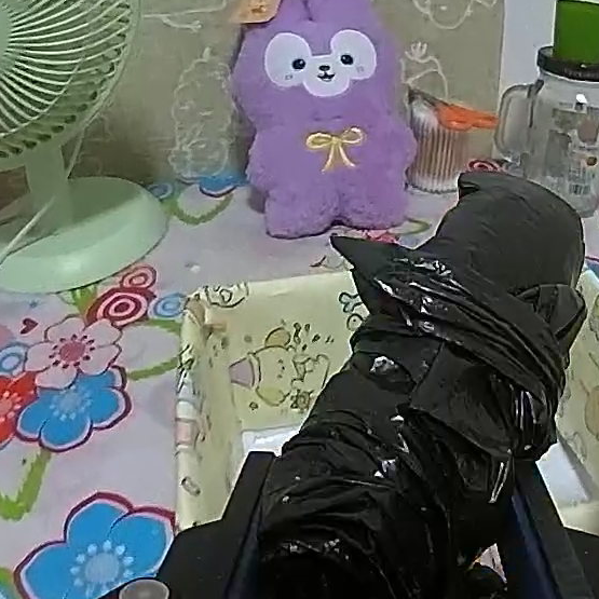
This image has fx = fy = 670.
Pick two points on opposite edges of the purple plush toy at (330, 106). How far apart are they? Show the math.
Real size ≈ 13.3 cm
Endpoints: (244, 122), (402, 94)
Size in pixels = √((402 − 244)² + (122 − 94)²) = 160 px
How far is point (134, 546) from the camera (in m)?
0.29
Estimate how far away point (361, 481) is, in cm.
9.4
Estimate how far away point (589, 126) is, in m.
0.53
